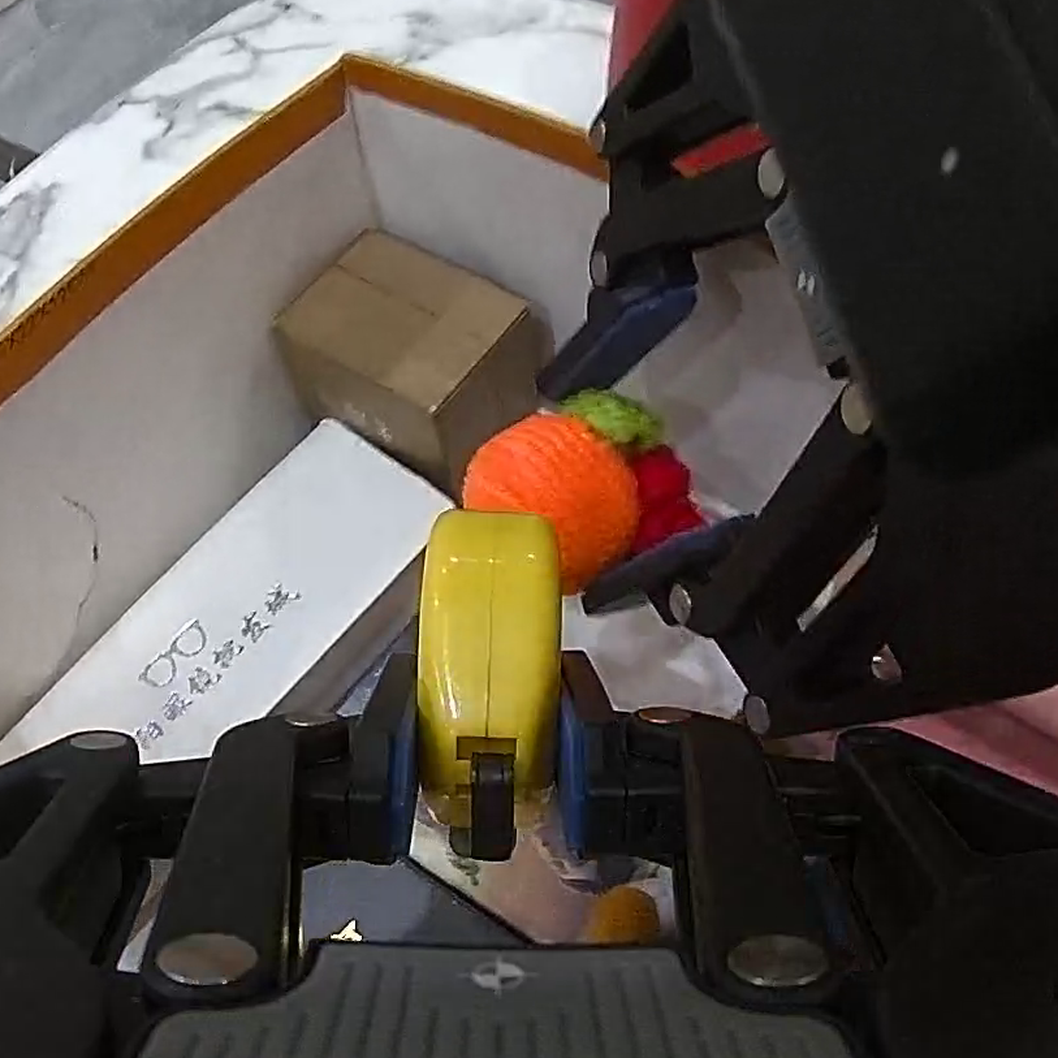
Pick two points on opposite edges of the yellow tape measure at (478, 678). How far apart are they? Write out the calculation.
Actual size ≈ 1.8 cm
Opposite edges: (417, 678), (558, 678)
Size in the image = 558 - 417 = 141 px
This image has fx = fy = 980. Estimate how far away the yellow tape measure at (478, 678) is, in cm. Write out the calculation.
Depth = focal length × actual size / size in the image = 980 × 1.8 / 141 = 12.5 cm
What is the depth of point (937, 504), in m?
0.100
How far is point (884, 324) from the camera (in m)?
0.062
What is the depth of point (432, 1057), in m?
0.050
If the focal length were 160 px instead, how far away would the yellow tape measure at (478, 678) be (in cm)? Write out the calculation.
Depth = focal length × actual size / size in the image = 160 × 1.8 / 141 = 2.0 cm
